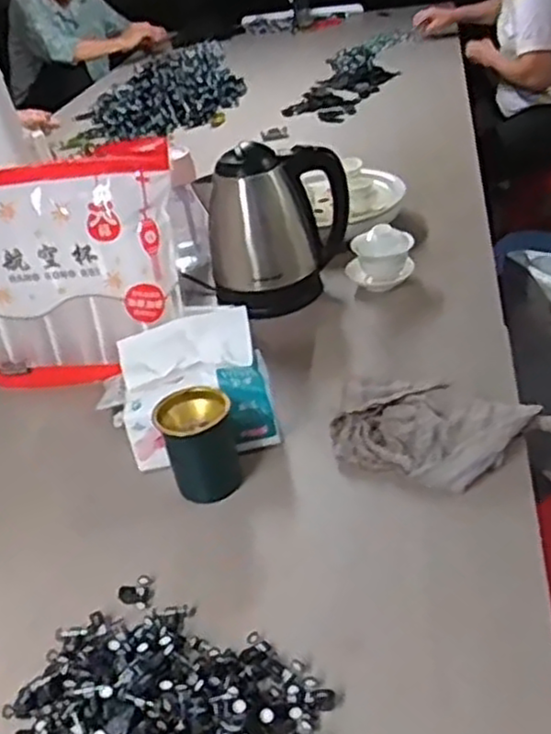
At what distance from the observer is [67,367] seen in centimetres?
98.1

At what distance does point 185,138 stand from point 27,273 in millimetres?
1116

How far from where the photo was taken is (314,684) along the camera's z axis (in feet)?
1.86

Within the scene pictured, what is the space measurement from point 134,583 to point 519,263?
0.91m

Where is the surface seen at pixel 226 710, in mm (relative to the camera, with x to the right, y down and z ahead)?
(-36, 251, 529)

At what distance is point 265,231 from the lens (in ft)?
3.42

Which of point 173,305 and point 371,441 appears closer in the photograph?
point 371,441

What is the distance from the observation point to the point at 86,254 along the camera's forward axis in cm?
89.9

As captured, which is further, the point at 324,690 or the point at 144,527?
the point at 144,527

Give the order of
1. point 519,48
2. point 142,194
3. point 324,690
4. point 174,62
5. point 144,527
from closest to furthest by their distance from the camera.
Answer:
point 324,690
point 144,527
point 142,194
point 519,48
point 174,62

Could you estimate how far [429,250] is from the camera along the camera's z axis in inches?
44.91

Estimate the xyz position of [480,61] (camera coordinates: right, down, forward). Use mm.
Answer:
(560, -832, 2022)

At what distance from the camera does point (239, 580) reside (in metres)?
0.67

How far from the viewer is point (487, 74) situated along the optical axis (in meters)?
2.03

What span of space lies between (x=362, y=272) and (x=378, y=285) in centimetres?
3.1

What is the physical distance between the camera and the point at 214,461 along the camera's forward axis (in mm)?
760

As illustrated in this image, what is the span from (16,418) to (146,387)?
22.9 cm

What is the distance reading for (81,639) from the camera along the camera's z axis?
0.63 m

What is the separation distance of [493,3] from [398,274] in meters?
1.41

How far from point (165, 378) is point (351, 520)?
254 millimetres

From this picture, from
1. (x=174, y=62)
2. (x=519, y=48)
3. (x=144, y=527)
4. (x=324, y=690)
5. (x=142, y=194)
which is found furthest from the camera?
(x=174, y=62)

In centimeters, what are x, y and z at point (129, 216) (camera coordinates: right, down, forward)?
(-17.1, -17.7, 88.1)
